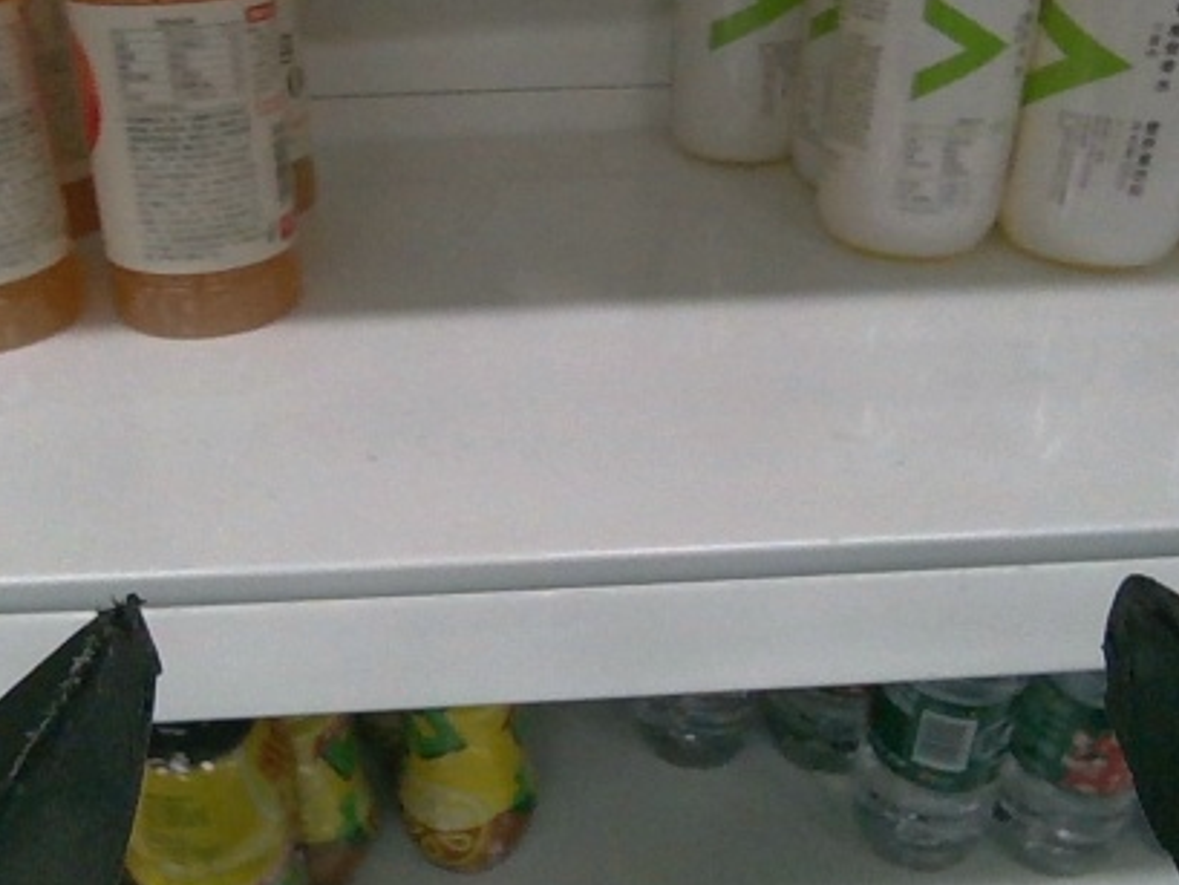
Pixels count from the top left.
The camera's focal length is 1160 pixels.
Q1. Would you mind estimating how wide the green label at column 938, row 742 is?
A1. approximately 5.6 centimeters

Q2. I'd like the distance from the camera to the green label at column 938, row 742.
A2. approximately 49.6 centimeters

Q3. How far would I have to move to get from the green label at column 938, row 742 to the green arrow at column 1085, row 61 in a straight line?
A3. approximately 28.6 centimeters

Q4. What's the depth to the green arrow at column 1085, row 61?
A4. approximately 37.6 centimeters

